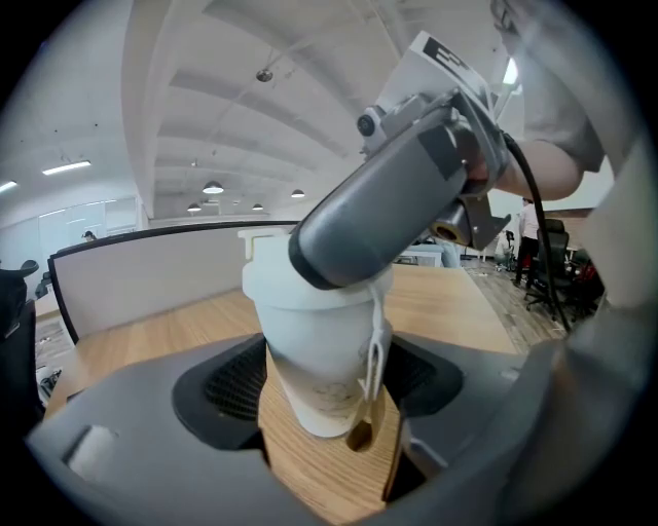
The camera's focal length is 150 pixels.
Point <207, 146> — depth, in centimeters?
288.0 centimeters
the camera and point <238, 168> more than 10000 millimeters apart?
Nope
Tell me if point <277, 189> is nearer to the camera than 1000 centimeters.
Yep
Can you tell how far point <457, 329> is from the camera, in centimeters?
23.5 centimeters
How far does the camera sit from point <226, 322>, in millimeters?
329 millimeters
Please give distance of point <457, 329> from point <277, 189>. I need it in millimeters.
7496 millimeters
